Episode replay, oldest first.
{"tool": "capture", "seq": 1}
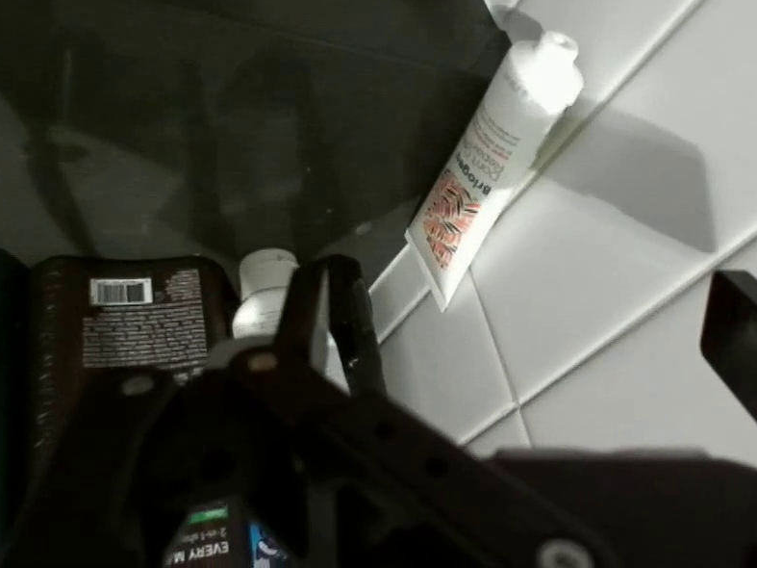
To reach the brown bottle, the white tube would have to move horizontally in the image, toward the left.
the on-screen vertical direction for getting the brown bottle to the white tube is up
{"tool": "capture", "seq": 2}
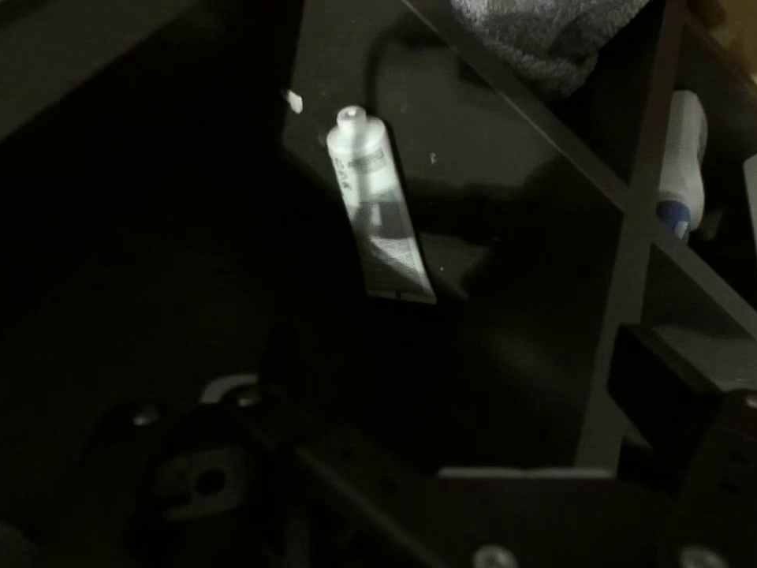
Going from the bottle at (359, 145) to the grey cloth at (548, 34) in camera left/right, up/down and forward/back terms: 13.4 centimeters to the right, 10.3 centimeters up and 10.6 centimeters forward.
